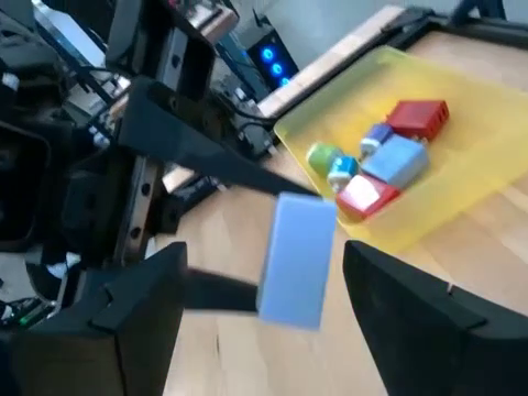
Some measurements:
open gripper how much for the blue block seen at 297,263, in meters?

A grasp on the blue block seen at 297,263 requires a jaw opening of about 0.016 m.

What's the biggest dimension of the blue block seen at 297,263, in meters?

The estimated length of the blue block seen at 297,263 is 0.034 m.

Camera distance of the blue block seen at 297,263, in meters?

By my estimate, the blue block seen at 297,263 is 0.094 m from the camera.

